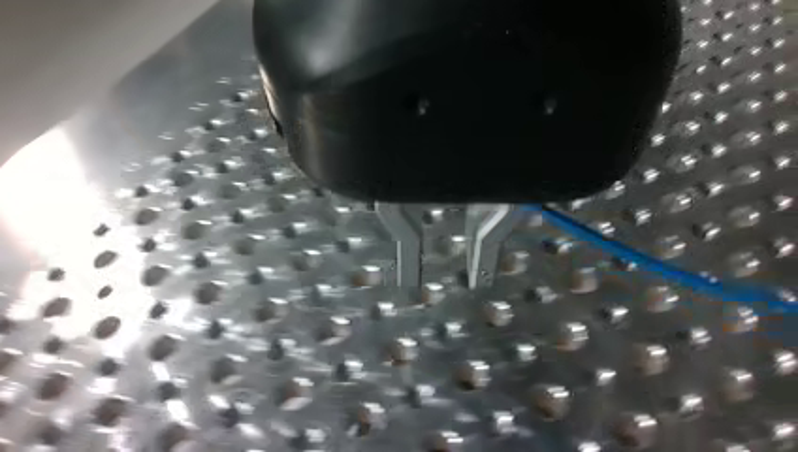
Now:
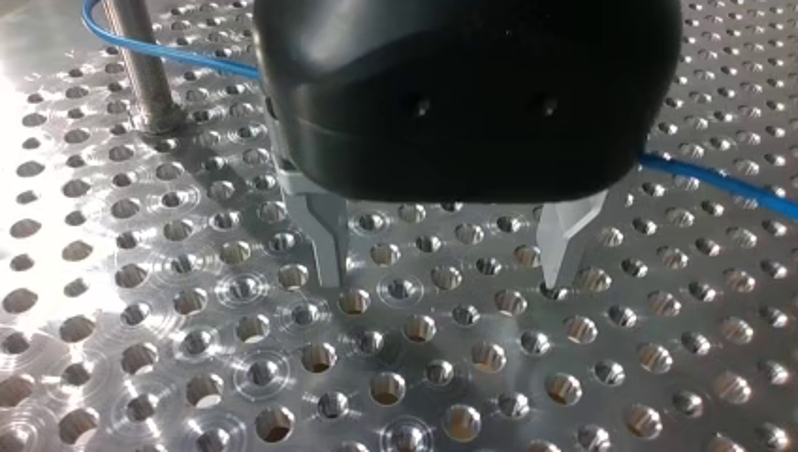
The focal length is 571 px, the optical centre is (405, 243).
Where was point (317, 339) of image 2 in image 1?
[560, 318]
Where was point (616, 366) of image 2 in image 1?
out of view
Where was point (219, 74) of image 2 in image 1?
hidden
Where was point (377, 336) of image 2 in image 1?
[617, 309]
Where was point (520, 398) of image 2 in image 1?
[782, 353]
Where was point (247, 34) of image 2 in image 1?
hidden
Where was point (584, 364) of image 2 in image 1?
out of view
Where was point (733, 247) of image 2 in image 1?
out of view
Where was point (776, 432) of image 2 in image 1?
out of view
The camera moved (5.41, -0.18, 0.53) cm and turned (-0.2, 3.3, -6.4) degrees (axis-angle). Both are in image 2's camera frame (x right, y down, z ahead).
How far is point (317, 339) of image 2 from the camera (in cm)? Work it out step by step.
In image 1: (560, 318)
Lens distortion: small
Without the rotation = (560, 318) rotated by (0.2, -3.3, 6.4) degrees = (516, 330)
Shift in x = 516 - 317 = 199 px
Pixels from centre = 516 - 405 = 111 px
Depth = (focal length * move right - pixels from centre * move ahead) / shift = (571 * 5.41 - 111 * 0.53) / 199 = (3089.11 - 58.83) / 199 = 3030.28 / 199 = 15.2 cm
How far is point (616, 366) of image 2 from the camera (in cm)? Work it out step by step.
In image 1: out of view, so can't triangulate
Estimated depth ~ 15.3 cm
